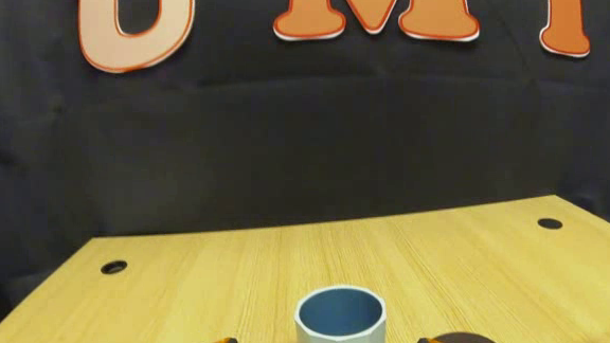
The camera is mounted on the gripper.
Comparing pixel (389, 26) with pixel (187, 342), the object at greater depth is pixel (389, 26).
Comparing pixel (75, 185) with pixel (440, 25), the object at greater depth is pixel (75, 185).
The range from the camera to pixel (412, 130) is 64.3 centimetres.
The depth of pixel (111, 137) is 64.8 centimetres.
